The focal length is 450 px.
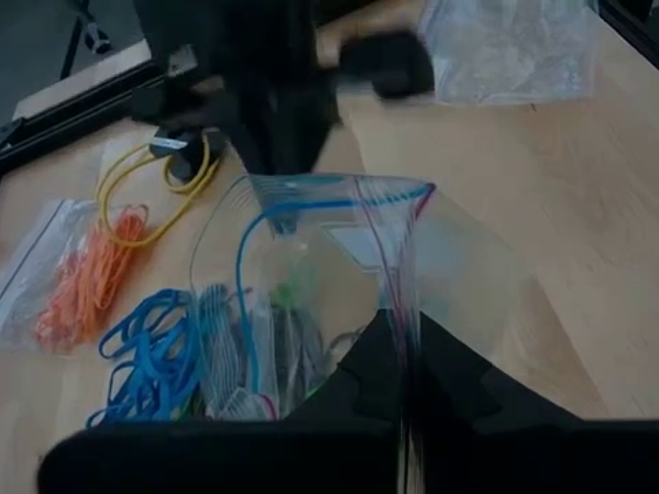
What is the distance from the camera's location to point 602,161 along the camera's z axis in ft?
1.01

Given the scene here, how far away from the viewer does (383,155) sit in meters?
0.39

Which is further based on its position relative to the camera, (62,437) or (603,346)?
(62,437)

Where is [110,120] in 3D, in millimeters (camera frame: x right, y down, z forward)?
(-281, -164, 596)

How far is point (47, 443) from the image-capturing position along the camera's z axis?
0.36 meters

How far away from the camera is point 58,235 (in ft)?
1.58

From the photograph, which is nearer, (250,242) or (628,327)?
(628,327)

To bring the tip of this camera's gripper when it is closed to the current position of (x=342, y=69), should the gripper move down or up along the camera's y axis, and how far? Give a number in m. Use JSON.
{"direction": "up", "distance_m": 0.112}

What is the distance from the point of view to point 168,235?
0.44m

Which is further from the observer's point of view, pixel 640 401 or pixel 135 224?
pixel 135 224

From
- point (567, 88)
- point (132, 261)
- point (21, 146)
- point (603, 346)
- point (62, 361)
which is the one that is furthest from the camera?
point (21, 146)

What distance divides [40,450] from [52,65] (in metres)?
3.00

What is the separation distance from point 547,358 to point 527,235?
0.290ft

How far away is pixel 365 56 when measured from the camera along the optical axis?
0.22 meters

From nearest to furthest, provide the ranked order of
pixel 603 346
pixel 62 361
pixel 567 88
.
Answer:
pixel 603 346, pixel 567 88, pixel 62 361

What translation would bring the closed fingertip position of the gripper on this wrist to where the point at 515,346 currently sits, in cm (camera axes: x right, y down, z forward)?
(9.6, 4.2, 15.7)

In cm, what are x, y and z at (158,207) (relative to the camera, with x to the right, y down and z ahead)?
(-17.4, -4.0, 47.1)

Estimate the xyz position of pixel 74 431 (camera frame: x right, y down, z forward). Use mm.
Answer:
(-200, 146, 363)

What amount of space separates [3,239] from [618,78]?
658 millimetres

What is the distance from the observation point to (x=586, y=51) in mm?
364

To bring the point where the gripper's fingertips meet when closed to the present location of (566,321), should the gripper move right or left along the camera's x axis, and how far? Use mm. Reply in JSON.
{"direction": "right", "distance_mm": 127}

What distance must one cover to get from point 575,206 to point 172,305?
1.070ft

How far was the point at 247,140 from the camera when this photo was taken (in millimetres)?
261

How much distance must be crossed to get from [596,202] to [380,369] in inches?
11.35

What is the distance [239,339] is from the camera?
0.33 m

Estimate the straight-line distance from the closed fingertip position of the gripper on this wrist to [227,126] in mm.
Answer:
197

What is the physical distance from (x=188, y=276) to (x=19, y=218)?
296 mm
